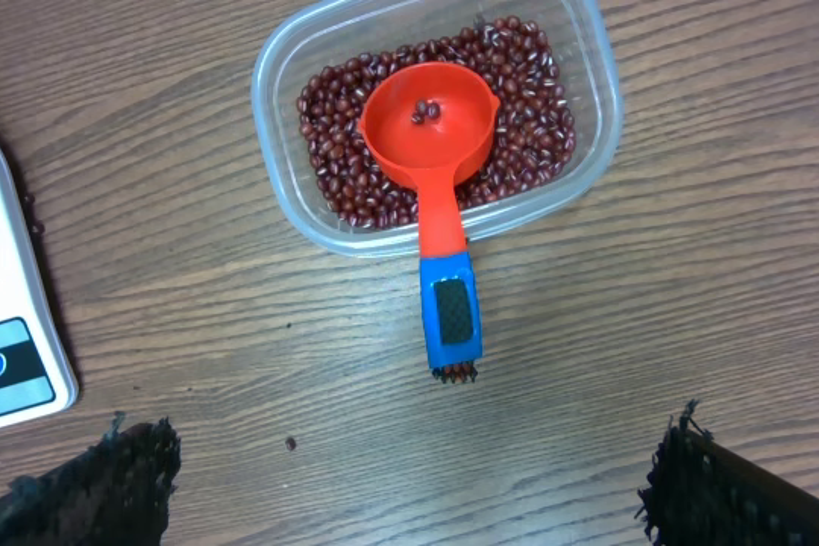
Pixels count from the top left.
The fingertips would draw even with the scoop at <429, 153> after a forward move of 189 mm.
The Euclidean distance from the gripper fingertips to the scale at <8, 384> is 326 mm.
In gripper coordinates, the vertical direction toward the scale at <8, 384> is down.
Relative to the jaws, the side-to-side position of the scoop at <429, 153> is 4 mm right.
